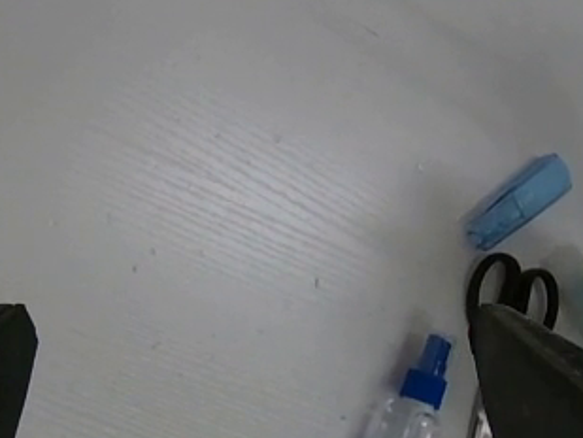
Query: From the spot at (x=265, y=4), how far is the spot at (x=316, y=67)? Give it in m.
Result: Around 0.043 m.
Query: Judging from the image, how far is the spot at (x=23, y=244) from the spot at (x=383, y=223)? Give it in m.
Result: They're about 0.191 m apart.
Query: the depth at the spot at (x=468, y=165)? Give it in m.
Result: It's roughly 0.441 m from the lens.
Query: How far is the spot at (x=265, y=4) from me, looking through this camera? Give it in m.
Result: Maybe 0.395 m.
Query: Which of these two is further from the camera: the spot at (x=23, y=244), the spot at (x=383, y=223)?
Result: That's the spot at (x=383, y=223).
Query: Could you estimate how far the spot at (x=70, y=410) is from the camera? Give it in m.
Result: Approximately 0.332 m.
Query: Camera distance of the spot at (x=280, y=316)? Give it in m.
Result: That's 0.380 m.
